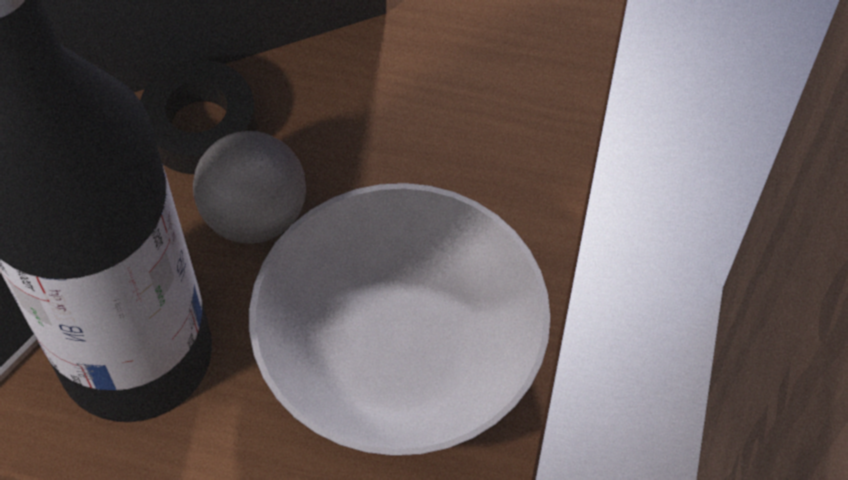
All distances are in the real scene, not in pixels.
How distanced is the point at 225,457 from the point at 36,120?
0.780 feet

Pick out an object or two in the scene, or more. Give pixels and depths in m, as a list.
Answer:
- ball (249,187): 0.706 m

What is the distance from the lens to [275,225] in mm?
719

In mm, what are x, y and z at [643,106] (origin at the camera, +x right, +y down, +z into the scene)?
(255, -155, 1717)

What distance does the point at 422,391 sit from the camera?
2.323 feet

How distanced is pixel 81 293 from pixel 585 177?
0.961 feet

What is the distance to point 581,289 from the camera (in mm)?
1604

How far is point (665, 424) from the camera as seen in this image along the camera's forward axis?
5.018 ft

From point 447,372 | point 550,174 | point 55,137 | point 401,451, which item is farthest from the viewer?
point 550,174

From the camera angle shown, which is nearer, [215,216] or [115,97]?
[115,97]

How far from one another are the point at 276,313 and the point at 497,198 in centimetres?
13.3

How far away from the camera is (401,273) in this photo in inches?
29.07

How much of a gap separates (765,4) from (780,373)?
808 mm

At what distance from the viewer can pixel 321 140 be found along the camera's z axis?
2.560 ft

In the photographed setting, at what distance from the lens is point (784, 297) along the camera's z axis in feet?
3.761

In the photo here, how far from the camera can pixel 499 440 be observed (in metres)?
0.701

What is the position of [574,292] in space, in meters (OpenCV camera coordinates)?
(0.163, 0.057, 1.602)

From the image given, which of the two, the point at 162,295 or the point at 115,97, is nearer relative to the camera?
the point at 115,97
